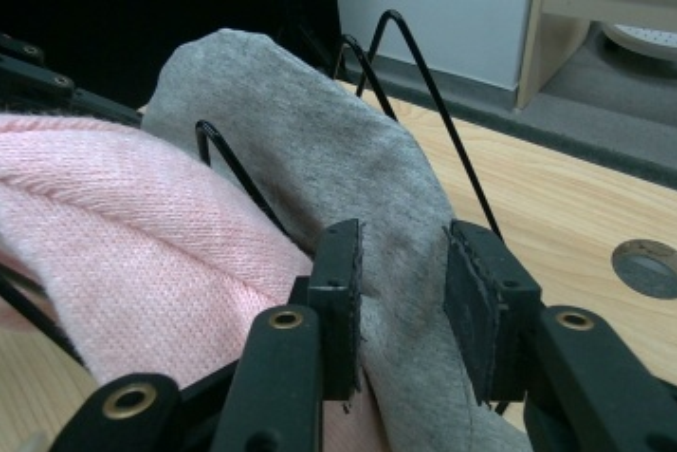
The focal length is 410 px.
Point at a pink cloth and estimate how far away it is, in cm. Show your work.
Position in the image: (158, 259)
Edges: (49, 296), (184, 155)
Apparent span = √((184 - 49)² + (296 - 155)²) = 195 px
Real span ≈ 4.5 cm
Distance from the camera = focal length · real span / apparent span = 410 · 4.5 / 195 = 9.5 cm
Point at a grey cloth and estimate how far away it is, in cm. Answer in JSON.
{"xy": [334, 162], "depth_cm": 12.1}
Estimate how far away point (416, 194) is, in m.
0.109
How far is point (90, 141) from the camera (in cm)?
9.8
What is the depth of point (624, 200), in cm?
31.7
